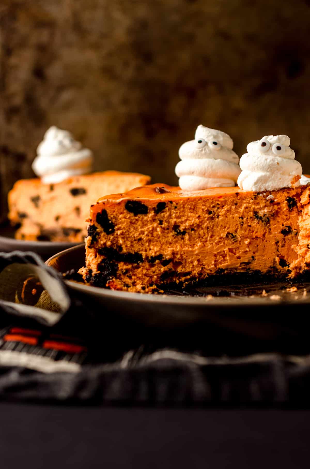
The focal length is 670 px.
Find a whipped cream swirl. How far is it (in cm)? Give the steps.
Pixel: (207, 161)
Opposite edges: (180, 188), (231, 138)
Size in the image = √((231 − 180)² + (188 − 138)²) = 71 px
True size ≈ 4.1 cm
Depth = focal length × true size ÷ size in the image = 670 × 4.1 ÷ 71 = 38.7 cm
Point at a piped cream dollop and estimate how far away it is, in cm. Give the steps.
Pixel: (269, 165)
Opposite edges: (238, 177), (294, 155)
Size in the image = √((294 − 238)² + (177 − 155)²) = 60 px
True size ≈ 3.3 cm
Depth = focal length × true size ÷ size in the image = 670 × 3.3 ÷ 60 = 36.9 cm
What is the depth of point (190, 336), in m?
0.293
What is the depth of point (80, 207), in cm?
51.2
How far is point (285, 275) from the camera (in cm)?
37.6
